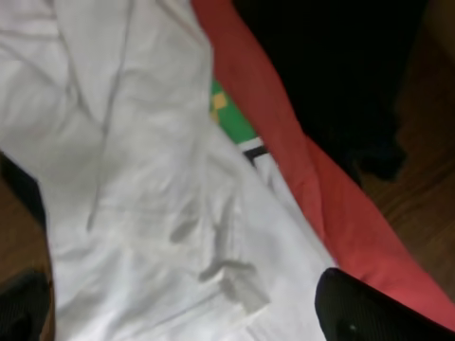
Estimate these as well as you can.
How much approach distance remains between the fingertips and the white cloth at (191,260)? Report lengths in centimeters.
7.8

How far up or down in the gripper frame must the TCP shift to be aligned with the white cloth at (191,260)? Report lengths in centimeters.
down: 6.0

